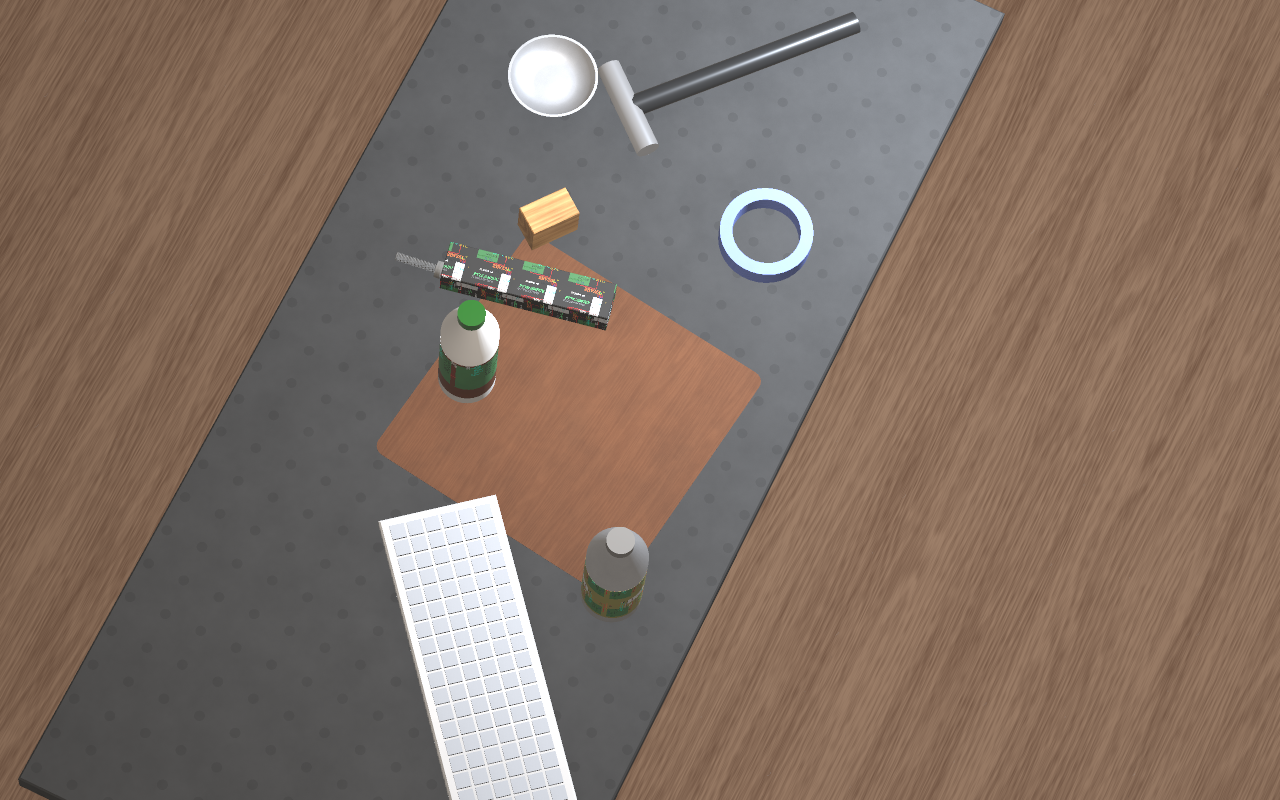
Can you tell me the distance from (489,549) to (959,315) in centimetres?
121.1

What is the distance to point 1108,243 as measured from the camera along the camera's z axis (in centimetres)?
602.2

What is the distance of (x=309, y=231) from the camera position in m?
5.956

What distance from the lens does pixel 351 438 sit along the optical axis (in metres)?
4.995

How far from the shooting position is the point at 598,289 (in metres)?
5.036

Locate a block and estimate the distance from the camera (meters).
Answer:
(548, 218), 5.048 meters

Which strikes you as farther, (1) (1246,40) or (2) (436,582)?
(1) (1246,40)

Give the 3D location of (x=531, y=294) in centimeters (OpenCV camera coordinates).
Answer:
(-11.8, -11.5, 502.8)

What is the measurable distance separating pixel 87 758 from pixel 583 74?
37.60 inches

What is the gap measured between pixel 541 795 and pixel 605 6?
0.930 m

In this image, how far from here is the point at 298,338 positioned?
16.509 ft

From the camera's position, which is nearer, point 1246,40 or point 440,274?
point 440,274

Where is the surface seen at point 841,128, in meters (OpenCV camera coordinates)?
(0.226, -0.304, 5.162)

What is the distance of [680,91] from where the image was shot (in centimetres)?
514.0

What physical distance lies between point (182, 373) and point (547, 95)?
923 millimetres

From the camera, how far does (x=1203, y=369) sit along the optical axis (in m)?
5.967

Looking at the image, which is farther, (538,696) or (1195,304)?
(1195,304)

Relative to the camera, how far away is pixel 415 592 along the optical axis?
491.9 centimetres
